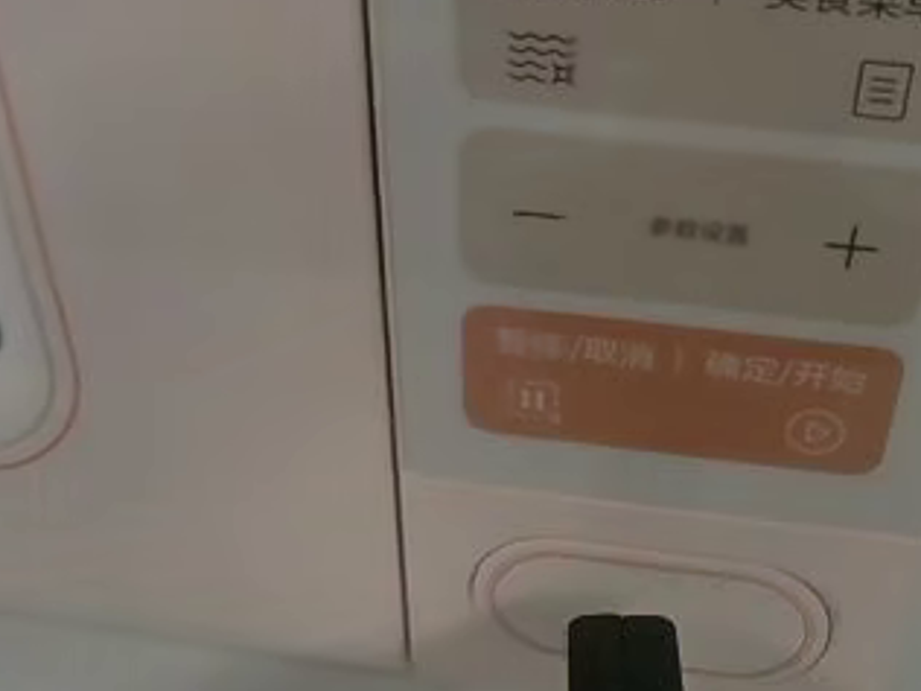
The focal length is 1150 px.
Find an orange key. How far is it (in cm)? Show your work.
Pixel: (680, 389)
Edge pixels: (465, 365), (893, 414)
Span in pixels = √((893 − 465)² + (414 − 365)²) = 431 px
True span ≈ 5.9 cm
Distance = focal length × true span / span in pixels = 1150 × 5.9 / 431 = 15.7 cm
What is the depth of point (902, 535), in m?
0.17
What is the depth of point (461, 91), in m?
0.14
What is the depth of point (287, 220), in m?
0.15
